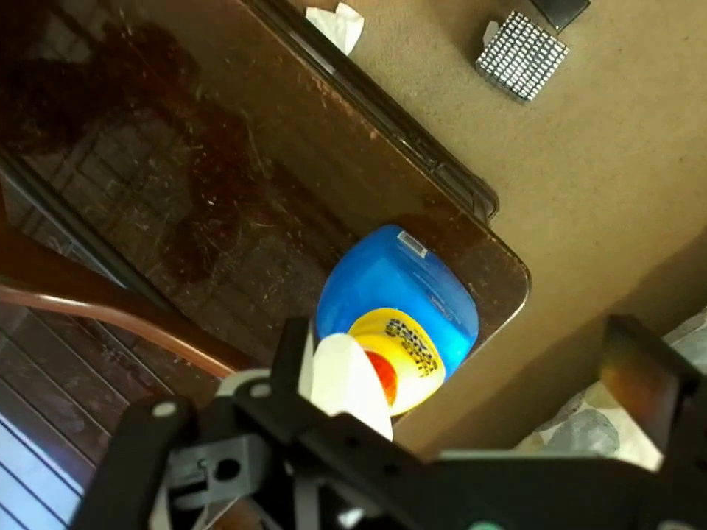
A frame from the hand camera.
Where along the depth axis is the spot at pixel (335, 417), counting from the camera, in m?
Somewhere near 0.099 meters.
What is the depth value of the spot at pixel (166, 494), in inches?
The depth is 3.6 inches.
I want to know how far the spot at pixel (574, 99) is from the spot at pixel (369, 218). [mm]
Looks like 884 millimeters.
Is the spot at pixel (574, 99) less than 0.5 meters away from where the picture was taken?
no
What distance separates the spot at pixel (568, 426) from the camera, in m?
About 1.058 meters.
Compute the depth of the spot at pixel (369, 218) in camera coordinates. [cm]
Somewhere near 45.5 centimeters.
